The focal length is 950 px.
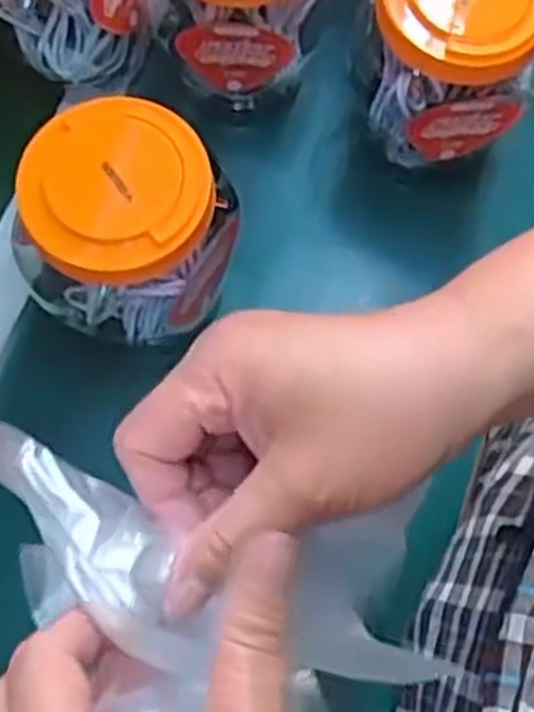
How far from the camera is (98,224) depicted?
0.46 metres

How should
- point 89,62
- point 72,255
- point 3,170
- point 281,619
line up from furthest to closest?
1. point 3,170
2. point 89,62
3. point 72,255
4. point 281,619

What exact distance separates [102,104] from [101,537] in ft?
0.82

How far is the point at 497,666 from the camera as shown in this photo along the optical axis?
355 mm

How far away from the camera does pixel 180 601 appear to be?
0.30 m

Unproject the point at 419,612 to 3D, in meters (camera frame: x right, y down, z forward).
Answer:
(0.079, 0.132, 0.505)

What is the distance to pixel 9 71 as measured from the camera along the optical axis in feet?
2.18

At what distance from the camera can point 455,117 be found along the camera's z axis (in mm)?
542

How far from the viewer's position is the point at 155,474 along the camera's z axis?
306mm

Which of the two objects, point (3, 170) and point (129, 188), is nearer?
point (129, 188)

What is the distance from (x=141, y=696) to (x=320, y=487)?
0.256 ft

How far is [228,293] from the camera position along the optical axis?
62.6 cm

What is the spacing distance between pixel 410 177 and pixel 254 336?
0.38 meters

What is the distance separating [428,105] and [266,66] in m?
0.11

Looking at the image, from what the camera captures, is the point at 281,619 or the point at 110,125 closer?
the point at 281,619

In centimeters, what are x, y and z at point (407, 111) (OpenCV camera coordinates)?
(8.2, -14.4, 54.4)

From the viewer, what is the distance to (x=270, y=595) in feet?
0.86

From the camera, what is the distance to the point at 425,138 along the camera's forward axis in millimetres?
563

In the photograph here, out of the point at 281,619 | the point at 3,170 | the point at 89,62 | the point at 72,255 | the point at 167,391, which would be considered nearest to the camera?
the point at 281,619

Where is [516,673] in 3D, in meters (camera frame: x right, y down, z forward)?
(0.089, 0.112, 0.347)

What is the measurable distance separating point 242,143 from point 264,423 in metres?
0.40

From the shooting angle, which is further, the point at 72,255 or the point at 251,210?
the point at 251,210

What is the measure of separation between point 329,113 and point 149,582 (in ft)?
1.58
